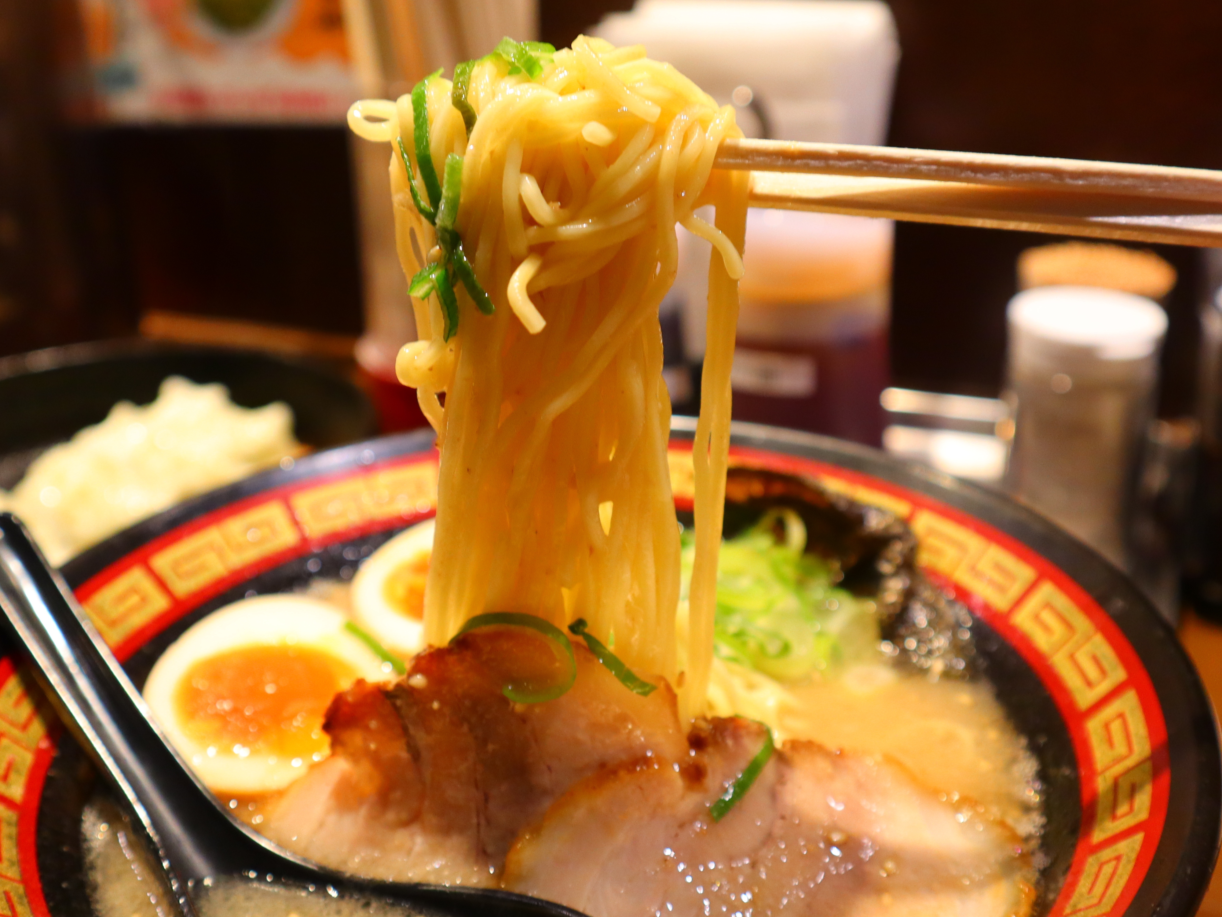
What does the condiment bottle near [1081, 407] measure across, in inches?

1.5 inches

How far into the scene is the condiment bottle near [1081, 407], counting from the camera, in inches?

15.0 inches

